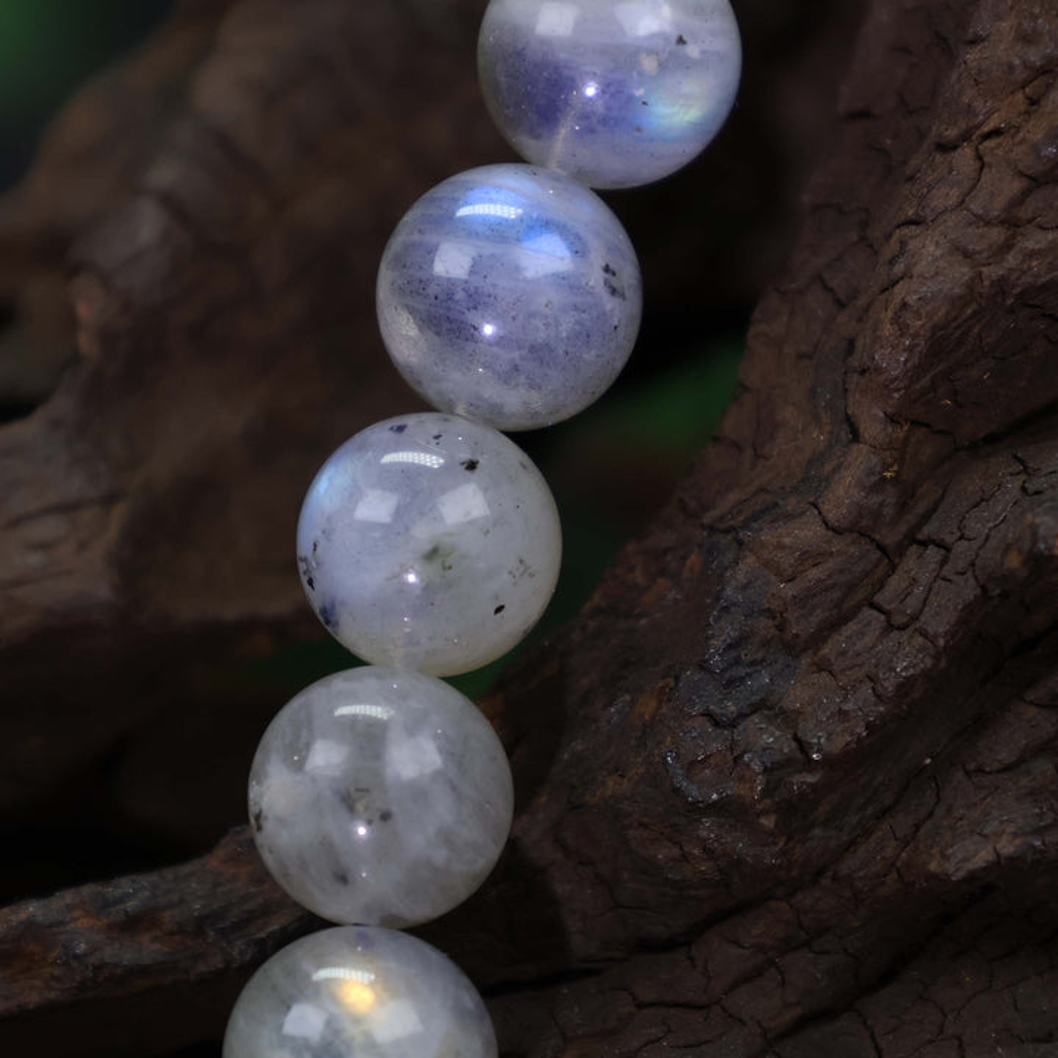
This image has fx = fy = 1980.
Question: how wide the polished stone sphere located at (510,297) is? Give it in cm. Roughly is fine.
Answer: 1cm.

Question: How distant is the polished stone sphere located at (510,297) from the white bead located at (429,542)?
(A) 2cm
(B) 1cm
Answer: B

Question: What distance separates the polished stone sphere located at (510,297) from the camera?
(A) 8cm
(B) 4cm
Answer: A

